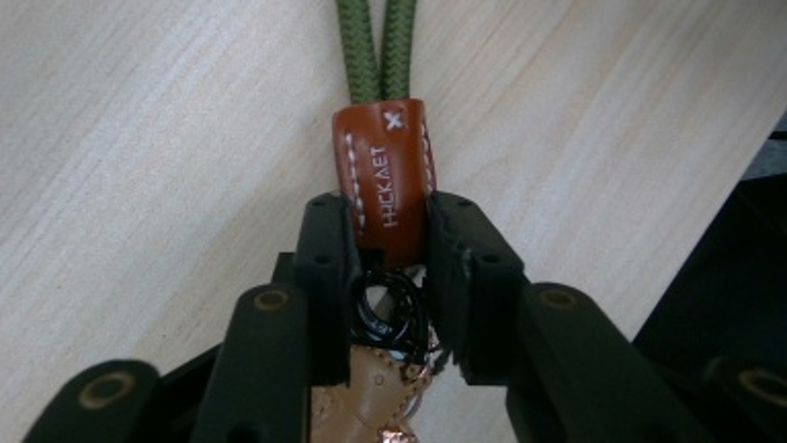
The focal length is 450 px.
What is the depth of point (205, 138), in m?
0.10
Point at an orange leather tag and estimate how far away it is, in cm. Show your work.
Pixel: (384, 160)
Opposite edges: (375, 102), (400, 264)
Size in the image = sqrt((400 - 375)^2 + (264 - 102)^2) = 164 px
Physical size ≈ 3.2 cm
Distance = focal length * physical size / size in the image = 450 * 3.2 / 164 = 8.8 cm
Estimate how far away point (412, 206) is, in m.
0.09
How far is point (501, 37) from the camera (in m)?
0.12
